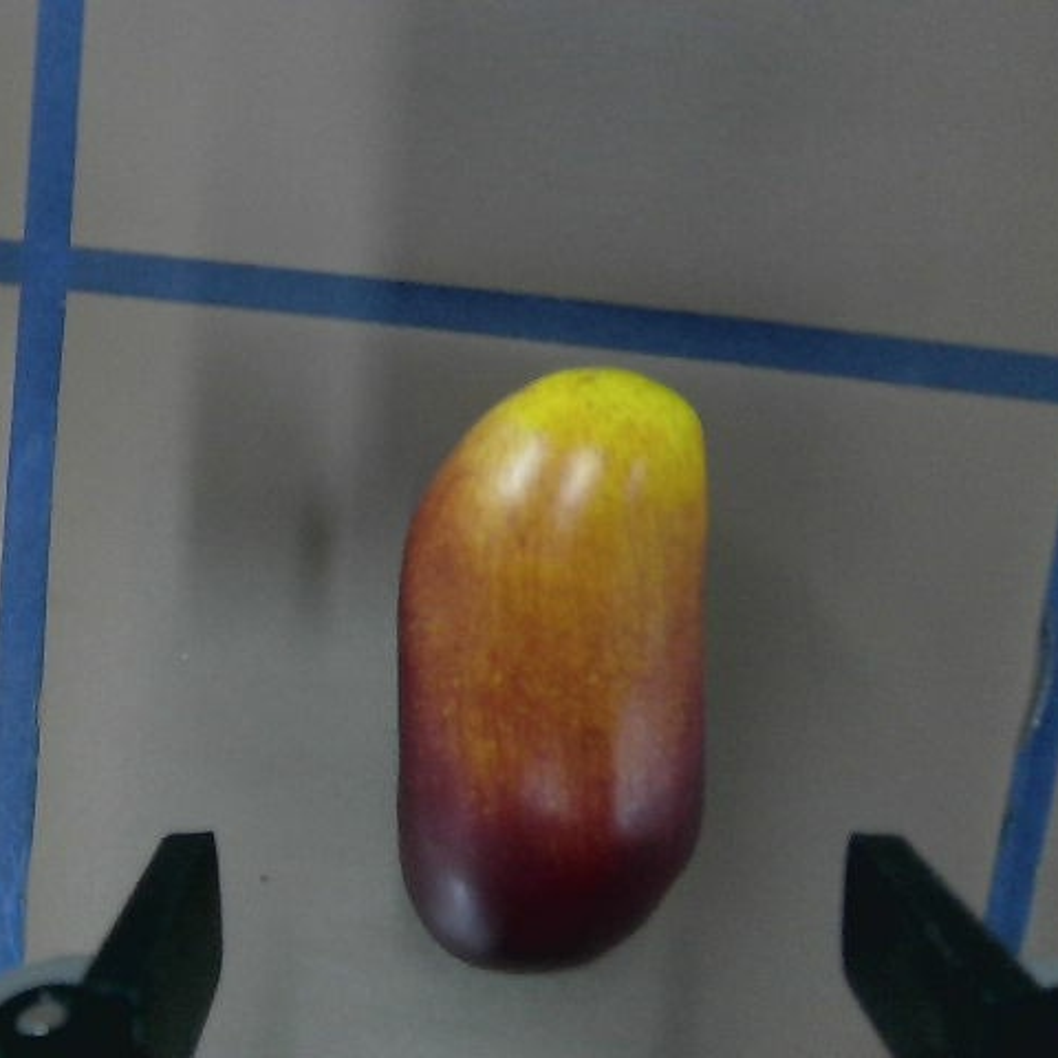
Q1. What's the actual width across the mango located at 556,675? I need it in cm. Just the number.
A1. 5.5

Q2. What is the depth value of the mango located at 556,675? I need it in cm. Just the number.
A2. 17.6

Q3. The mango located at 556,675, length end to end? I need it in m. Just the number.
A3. 0.109

